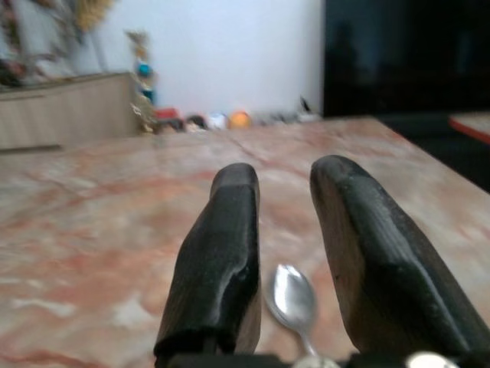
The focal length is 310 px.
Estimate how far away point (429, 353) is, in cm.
6.0
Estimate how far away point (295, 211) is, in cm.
43.5
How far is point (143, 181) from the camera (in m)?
0.601
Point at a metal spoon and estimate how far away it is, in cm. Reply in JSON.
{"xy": [293, 297], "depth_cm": 27.7}
